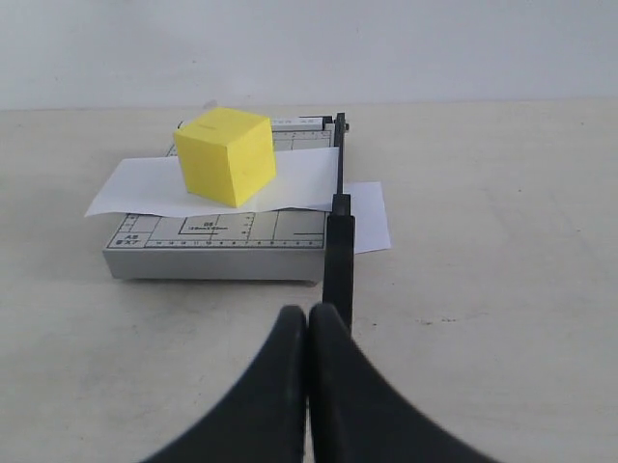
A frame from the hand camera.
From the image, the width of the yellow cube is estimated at 0.08m.
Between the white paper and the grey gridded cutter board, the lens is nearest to the grey gridded cutter board.
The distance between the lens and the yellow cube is 0.38m.
